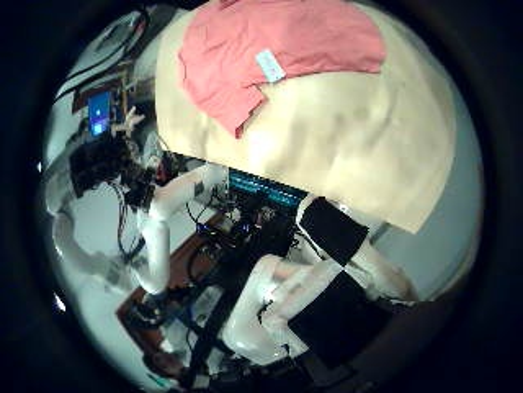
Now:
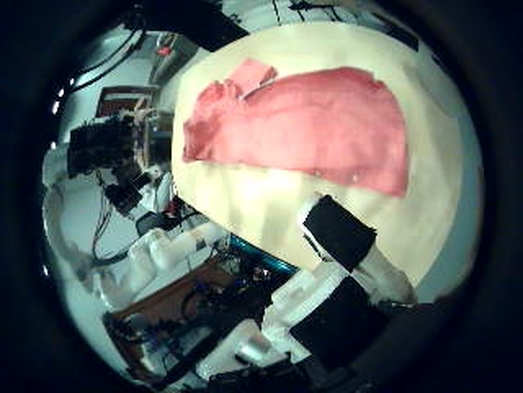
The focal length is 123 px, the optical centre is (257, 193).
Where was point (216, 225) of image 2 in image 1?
[213, 165]
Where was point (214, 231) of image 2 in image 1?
[212, 172]
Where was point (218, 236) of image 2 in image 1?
[216, 181]
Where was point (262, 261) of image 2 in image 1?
[265, 201]
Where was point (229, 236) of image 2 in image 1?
[228, 178]
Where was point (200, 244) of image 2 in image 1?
[198, 188]
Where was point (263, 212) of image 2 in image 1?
[268, 132]
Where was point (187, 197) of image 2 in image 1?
[177, 146]
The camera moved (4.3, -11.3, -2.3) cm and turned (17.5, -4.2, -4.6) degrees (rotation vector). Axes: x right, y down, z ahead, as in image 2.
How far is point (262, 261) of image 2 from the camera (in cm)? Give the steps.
Match in image 1: (265, 201)
Lens distortion: too large to triangulate
Depth by eye ≈ 47.5 cm
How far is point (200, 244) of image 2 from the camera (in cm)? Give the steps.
Match in image 1: (198, 188)
Lens distortion: too large to triangulate
Depth by eye ≈ 44.1 cm
